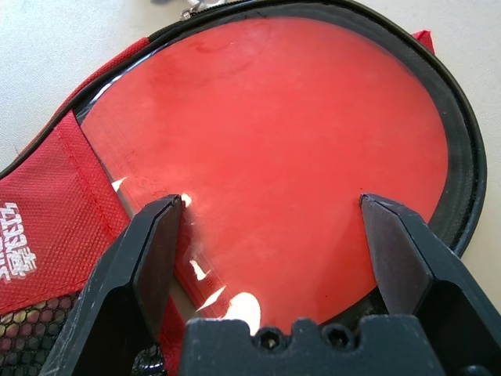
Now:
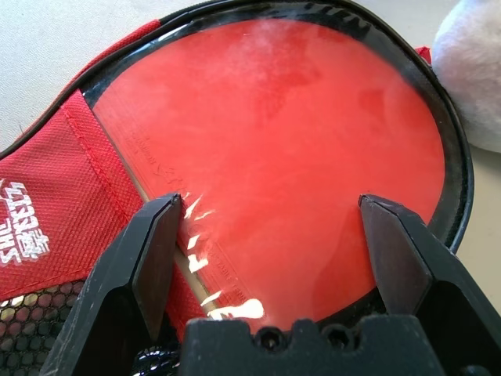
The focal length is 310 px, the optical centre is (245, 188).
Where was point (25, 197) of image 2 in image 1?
[17, 216]
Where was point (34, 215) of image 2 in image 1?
[23, 233]
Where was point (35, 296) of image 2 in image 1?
[24, 312]
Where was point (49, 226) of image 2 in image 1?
[37, 244]
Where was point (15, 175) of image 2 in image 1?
[9, 195]
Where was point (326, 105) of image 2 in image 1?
[316, 107]
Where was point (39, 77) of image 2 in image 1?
[44, 102]
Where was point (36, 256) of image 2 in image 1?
[24, 274]
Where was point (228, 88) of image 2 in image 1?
[215, 98]
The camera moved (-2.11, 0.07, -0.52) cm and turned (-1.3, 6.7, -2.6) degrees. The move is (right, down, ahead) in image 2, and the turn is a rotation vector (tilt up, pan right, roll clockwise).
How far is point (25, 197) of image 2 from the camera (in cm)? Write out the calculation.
In image 1: (17, 216)
Lens distortion: small
Corrected for the turn = (17, 216) rotated by (1.3, -6.7, 2.6) degrees = (-45, 199)
Shift in x = -45 - 25 = -70 px
Pixels from centre = -45 - 245 = -290 px
Depth = (focal length * move right - pixels from centre * move ahead) / shift = (310 * (-2.11) - (-290) * (-0.52)) / (-70) = (-654.1 - 150.8) / (-70) = -804.9 / (-70) = 11.5 cm
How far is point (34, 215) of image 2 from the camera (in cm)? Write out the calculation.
In image 1: (23, 233)
Lens distortion: small
Corrected for the turn = (23, 233) rotated by (1.3, -6.7, 2.6) degrees = (-38, 218)
Shift in x = -38 - 34 = -72 px
Pixels from centre = -38 - 245 = -283 px
Depth = (focal length * move right - pixels from centre * move ahead) / shift = (310 * (-2.11) - (-283) * (-0.52)) / (-72) = (-654.1 - 147.16) / (-72) = -801.26 / (-72) = 11.1 cm
